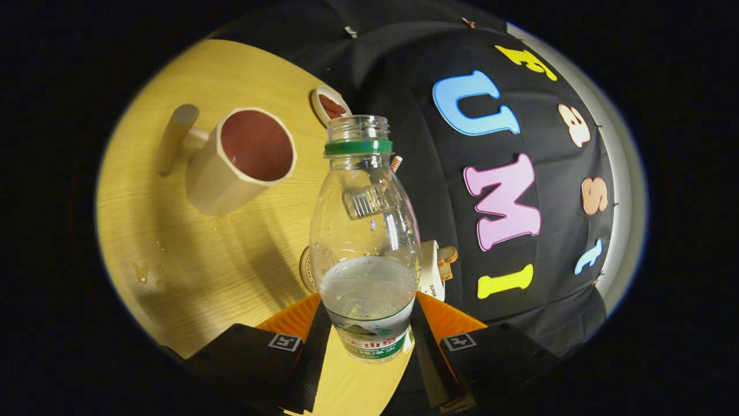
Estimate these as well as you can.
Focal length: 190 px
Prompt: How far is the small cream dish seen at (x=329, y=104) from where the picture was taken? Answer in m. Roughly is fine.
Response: roughly 0.50 m

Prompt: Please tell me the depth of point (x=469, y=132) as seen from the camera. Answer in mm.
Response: roughly 541 mm

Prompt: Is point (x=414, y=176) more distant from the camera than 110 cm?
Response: no

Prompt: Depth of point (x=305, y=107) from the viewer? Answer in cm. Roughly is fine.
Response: roughly 41 cm

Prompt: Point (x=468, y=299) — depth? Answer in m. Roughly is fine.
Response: roughly 0.69 m

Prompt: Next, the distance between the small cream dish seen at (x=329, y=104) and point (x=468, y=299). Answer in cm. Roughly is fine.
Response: roughly 102 cm

